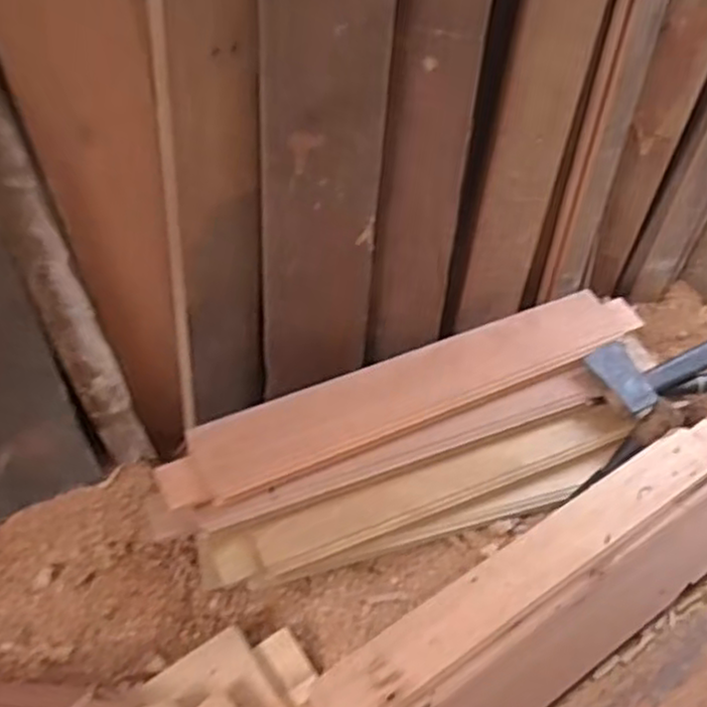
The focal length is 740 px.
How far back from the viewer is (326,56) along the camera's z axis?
0.777 m

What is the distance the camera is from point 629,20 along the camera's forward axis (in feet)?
3.023

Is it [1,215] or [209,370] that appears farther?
[209,370]

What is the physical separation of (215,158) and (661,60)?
629mm

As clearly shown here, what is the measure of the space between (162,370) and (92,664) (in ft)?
1.193

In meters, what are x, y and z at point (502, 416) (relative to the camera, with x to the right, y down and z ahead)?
(0.204, 0.087, 0.977)

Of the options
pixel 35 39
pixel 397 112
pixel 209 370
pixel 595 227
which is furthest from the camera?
pixel 595 227

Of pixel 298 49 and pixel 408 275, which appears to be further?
pixel 408 275

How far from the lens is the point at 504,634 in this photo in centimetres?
81.0

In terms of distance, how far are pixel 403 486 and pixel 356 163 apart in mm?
400

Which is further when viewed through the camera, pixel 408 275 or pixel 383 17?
pixel 408 275

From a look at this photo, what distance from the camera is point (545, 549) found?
89.6 centimetres

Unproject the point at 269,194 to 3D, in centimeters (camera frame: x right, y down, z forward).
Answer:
(-8.7, -17.5, 87.4)

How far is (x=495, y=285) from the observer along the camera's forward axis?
1072mm

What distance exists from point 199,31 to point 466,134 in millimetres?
315

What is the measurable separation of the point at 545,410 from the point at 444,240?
26.7 cm

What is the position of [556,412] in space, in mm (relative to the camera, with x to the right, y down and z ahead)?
(286, 84, 999)

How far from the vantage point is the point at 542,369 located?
101.4 centimetres

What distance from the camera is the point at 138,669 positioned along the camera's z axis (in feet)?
2.986

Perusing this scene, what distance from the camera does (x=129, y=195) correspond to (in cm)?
82.1

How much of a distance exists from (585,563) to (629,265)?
0.603 metres

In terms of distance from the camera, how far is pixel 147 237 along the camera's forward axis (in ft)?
2.804

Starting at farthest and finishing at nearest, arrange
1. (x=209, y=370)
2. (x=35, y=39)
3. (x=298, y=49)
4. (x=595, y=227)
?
(x=595, y=227), (x=209, y=370), (x=298, y=49), (x=35, y=39)
